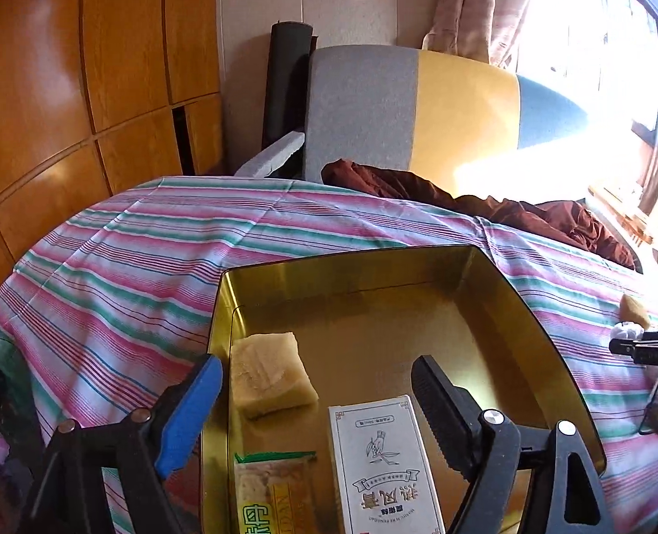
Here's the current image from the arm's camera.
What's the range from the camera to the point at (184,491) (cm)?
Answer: Its depth is about 14.0 cm.
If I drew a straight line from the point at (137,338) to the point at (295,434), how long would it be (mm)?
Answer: roughly 197 mm
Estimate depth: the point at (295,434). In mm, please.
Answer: Its depth is about 189 mm.
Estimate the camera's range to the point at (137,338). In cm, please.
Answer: 24.9 cm or so.
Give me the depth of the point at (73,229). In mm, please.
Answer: Looks like 439 mm.
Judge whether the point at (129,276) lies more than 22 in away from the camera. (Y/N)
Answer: N
